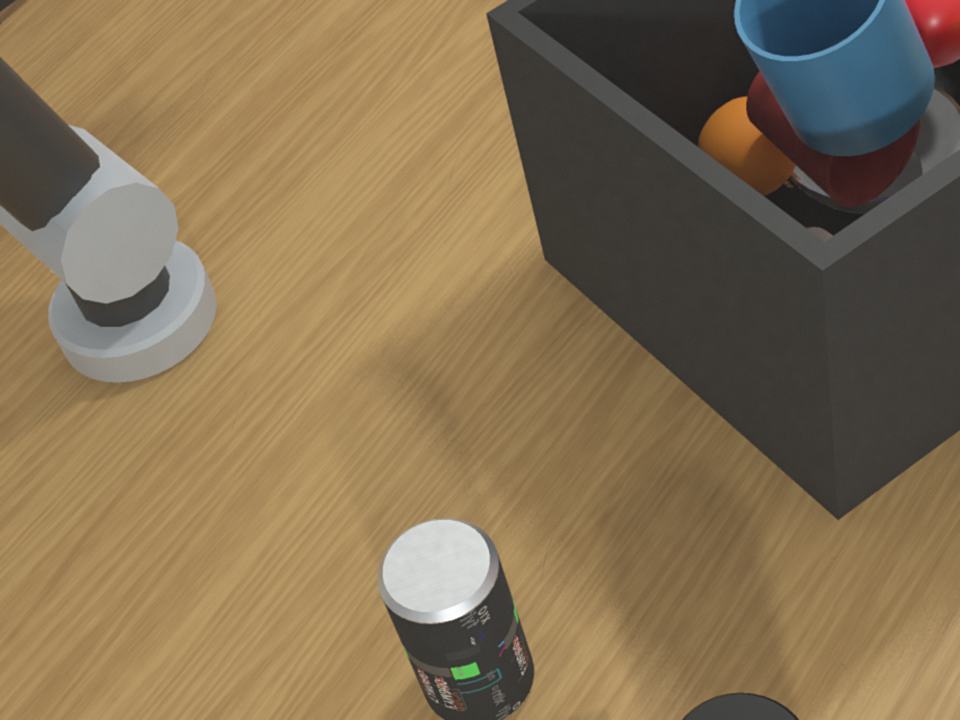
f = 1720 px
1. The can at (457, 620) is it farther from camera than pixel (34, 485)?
Nope.
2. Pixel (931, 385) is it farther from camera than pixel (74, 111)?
Nope.
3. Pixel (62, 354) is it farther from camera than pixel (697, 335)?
Yep.
